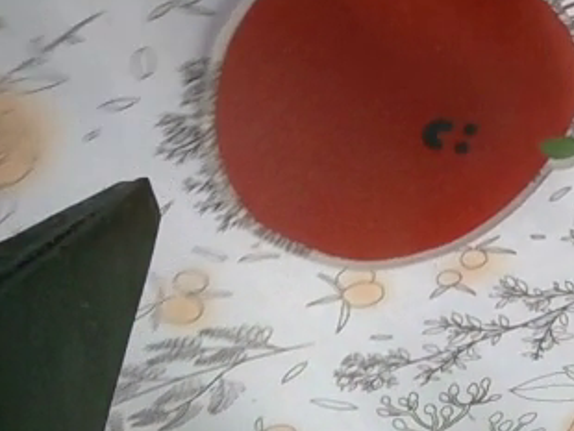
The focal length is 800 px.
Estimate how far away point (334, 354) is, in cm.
22.1
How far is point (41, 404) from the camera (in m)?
0.10
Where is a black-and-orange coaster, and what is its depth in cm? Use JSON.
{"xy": [395, 102], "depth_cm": 17.2}
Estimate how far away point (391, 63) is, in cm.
16.7
